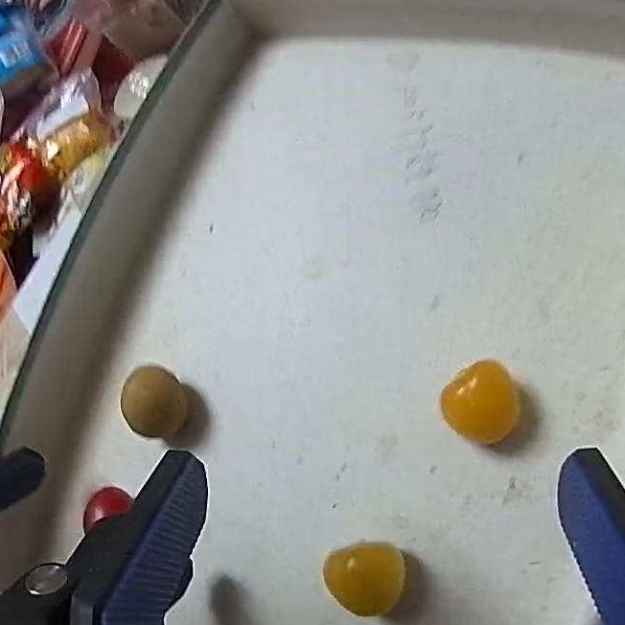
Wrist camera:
Is it left or right that the yellow cherry tomato located at <482, 404> needs to move in order to be horizontally centred in the image? -> Left.
Is the yellow cherry tomato located at <482, 404> too wide for gripper fingers that max out at 5 centimetres? -> Nope.
